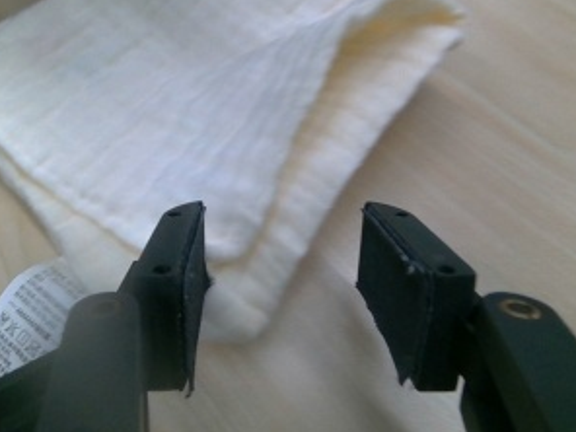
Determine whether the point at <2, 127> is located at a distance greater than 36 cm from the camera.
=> no
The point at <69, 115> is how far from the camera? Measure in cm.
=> about 15.9 cm
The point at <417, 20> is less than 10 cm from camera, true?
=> no
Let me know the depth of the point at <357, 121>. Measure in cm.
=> about 15.1 cm
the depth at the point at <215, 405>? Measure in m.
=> about 0.114 m
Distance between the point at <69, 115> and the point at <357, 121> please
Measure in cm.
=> about 11.1 cm
